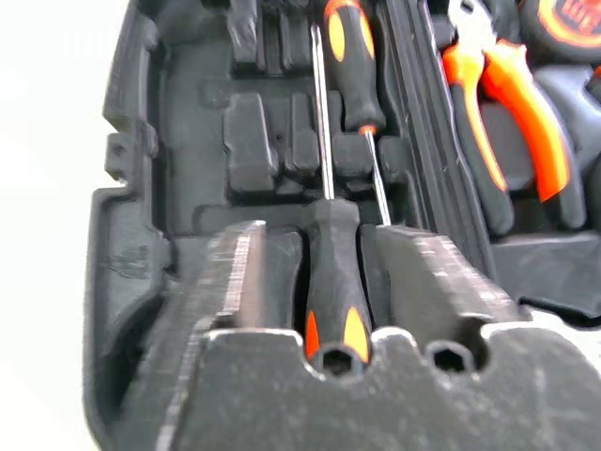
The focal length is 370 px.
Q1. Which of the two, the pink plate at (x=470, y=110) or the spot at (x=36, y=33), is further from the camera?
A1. can't see any pink plate

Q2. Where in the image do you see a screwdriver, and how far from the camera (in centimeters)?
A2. (x=332, y=282), 14.2 centimeters

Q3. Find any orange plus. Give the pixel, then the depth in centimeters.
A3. no orange plus in this image

